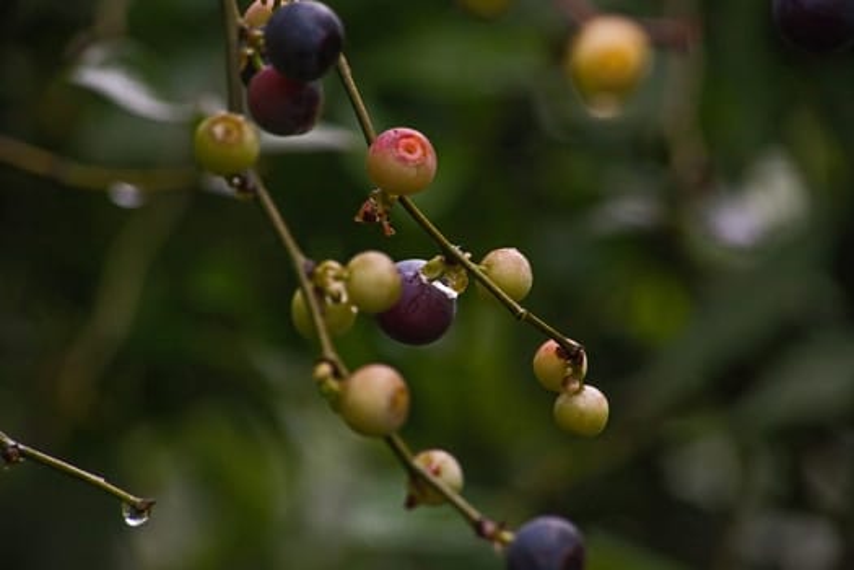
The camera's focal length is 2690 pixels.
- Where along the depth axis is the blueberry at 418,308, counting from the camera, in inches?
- That's 11.0 in.
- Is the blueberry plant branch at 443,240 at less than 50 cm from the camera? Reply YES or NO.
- YES
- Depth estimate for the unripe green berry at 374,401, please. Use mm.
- It's 254 mm away.
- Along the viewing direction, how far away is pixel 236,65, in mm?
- Looks like 285 mm.
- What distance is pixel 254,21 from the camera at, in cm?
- Around 29.1 cm.
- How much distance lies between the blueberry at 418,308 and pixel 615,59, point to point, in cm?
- It's about 7.0 cm.
